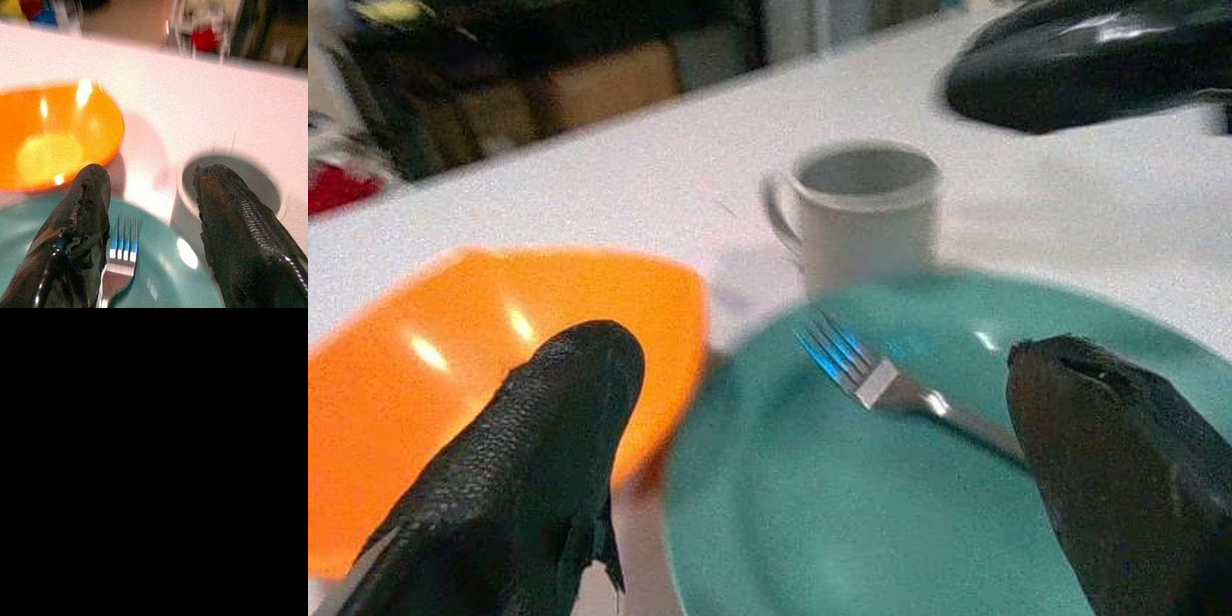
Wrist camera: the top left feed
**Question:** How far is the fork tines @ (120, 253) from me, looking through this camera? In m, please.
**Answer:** 0.207

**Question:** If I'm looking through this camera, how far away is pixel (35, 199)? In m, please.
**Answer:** 0.226

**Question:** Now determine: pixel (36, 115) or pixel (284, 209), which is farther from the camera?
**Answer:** pixel (36, 115)

